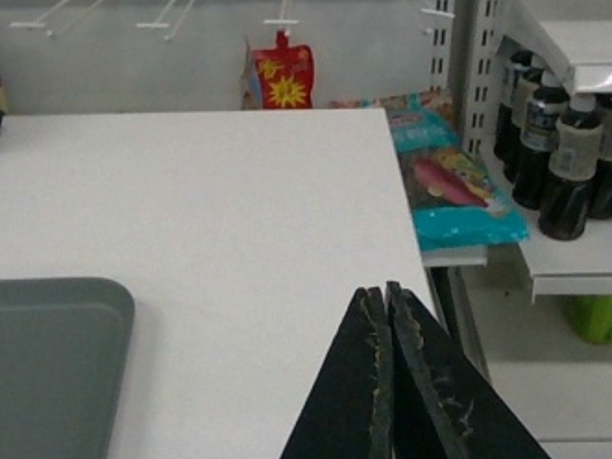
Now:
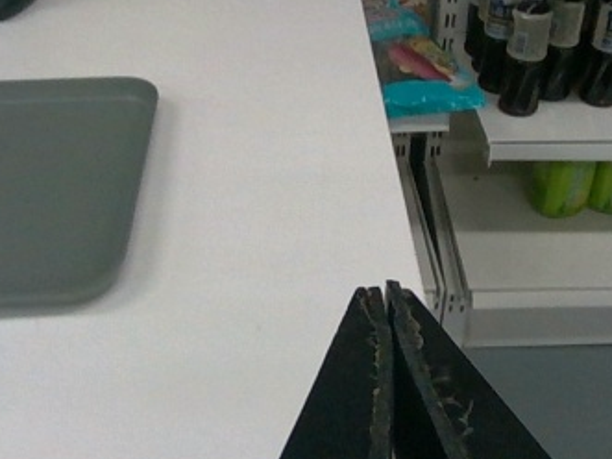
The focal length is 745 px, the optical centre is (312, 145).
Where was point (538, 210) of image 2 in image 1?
[581, 335]
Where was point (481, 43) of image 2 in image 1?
[517, 153]
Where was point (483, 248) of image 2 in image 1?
[520, 386]
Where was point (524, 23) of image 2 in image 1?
[570, 137]
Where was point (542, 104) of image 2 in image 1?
[589, 224]
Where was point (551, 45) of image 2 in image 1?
[601, 160]
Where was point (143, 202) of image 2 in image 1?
out of view
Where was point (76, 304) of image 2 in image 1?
out of view
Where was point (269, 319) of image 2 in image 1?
out of view
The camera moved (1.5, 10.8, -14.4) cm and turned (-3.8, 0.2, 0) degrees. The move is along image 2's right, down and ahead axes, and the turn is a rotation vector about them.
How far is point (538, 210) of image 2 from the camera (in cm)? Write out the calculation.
In image 1: (581, 335)
Lens distortion: small
Corrected for the turn = (581, 335) rotated by (3.8, -0.2, 0) degrees = (574, 283)
Parallax in y = 283 - 210 = 73 px
Pixels from centre = 283 - 145 = 138 px
Depth = (focal length * move down - pixels from centre * move ahead) / parallax = (745 * 10.8 - 138 * (-14.4)) / 73 = (8046 - (-1987.2)) / 73 = 10033.2 / 73 = 137.4 cm
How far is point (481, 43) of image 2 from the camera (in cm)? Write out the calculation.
In image 1: (517, 153)
Lens distortion: small
Corrected for the turn = (517, 153) rotated by (3.8, -0.2, 0) degrees = (515, 104)
Parallax in y = 104 - 43 = 61 px
Pixels from centre = 104 - 145 = -41 px
Depth = (focal length * move down - pixels from centre * move ahead) / parallax = (745 * 10.8 - (-41) * (-14.4)) / 61 = (8046 - 590.4) / 61 = 7455.6 / 61 = 122.2 cm
